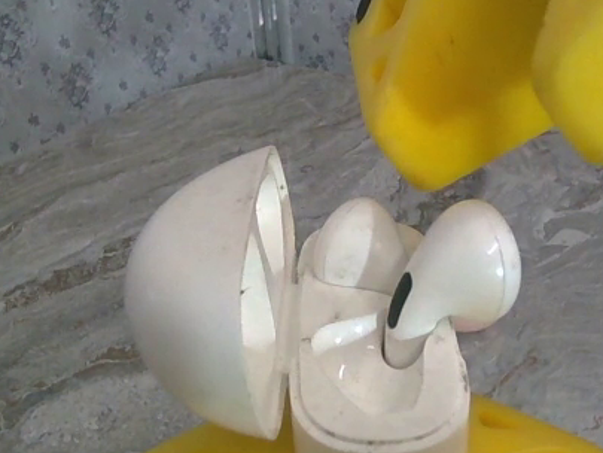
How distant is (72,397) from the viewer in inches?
13.20

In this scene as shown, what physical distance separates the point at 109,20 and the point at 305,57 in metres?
0.30

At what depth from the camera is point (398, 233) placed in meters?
0.08

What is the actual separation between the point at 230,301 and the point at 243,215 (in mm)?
14

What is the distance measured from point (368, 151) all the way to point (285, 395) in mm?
506

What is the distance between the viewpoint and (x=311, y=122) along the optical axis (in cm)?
62.2

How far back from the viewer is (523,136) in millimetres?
100

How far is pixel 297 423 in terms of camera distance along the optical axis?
2.45 inches

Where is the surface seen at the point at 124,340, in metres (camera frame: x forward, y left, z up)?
(0.369, 0.106, -0.069)

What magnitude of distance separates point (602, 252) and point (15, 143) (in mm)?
560

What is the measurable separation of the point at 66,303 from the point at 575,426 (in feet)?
1.05

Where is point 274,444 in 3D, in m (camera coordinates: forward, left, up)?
(0.071, 0.003, -0.026)

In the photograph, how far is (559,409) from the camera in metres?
0.30

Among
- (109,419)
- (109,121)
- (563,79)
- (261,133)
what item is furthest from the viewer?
(109,121)

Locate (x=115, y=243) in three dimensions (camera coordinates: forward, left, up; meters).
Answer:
(0.458, 0.139, -0.013)

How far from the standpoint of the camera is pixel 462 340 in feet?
1.13

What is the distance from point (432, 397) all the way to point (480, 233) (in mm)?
20

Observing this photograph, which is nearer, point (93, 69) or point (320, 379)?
point (320, 379)

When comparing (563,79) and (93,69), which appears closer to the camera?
(563,79)

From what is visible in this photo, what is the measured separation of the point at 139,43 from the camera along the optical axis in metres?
0.71

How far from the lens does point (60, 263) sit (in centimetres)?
44.3

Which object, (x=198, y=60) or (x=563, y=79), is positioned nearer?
(x=563, y=79)

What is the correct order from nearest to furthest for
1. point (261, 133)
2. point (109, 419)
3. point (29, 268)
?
point (109, 419)
point (29, 268)
point (261, 133)
